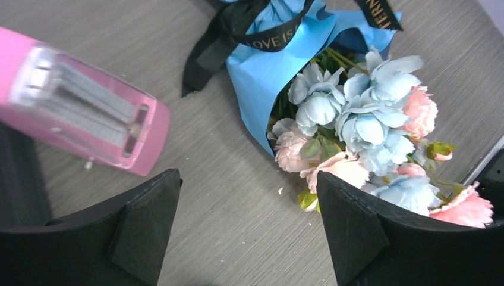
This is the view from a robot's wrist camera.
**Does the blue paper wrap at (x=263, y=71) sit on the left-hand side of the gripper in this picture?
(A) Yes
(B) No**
(B) No

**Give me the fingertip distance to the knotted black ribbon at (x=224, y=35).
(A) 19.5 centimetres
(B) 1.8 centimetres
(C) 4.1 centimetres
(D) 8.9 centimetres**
(A) 19.5 centimetres

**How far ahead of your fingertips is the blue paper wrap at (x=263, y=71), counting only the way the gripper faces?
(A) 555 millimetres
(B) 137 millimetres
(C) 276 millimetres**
(B) 137 millimetres

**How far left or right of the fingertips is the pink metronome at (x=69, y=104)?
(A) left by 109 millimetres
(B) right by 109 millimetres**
(A) left by 109 millimetres

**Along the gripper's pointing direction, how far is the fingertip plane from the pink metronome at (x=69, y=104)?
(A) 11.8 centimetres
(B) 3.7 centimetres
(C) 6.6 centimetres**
(B) 3.7 centimetres

